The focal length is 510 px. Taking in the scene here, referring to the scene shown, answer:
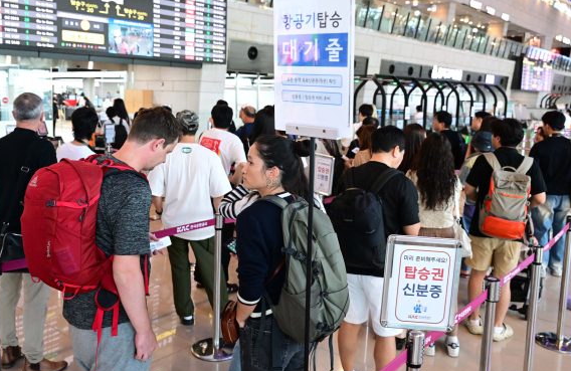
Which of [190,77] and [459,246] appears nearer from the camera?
[459,246]

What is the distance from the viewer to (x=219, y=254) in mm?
3788

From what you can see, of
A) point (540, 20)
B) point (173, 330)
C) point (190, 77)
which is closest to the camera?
point (173, 330)

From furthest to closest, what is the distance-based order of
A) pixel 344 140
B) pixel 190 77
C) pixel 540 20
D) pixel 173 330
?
1. pixel 540 20
2. pixel 190 77
3. pixel 344 140
4. pixel 173 330

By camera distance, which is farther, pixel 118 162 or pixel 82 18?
pixel 82 18

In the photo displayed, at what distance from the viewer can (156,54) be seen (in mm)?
9180

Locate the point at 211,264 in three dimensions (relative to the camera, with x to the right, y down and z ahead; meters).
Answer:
(-0.60, 0.65, 4.16)

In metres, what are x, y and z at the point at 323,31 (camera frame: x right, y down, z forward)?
(0.13, -0.55, 1.84)

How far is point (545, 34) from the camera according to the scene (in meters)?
32.6

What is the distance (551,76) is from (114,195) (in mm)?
36986

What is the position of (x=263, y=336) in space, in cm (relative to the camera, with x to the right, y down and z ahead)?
(-9, 64, 216)

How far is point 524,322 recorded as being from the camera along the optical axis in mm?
4729

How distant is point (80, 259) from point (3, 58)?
25.1ft

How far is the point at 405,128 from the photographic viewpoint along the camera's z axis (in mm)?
5020

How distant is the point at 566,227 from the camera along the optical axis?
442 cm

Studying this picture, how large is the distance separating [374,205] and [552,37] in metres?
37.3

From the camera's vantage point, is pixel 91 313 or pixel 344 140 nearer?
pixel 91 313

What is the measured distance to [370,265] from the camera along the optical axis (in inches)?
116

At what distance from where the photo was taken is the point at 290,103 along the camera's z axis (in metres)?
2.01

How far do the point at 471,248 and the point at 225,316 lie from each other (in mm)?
2645

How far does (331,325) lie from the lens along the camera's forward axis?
213 centimetres

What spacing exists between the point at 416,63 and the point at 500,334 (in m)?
15.1

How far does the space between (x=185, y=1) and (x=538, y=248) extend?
26.0 feet
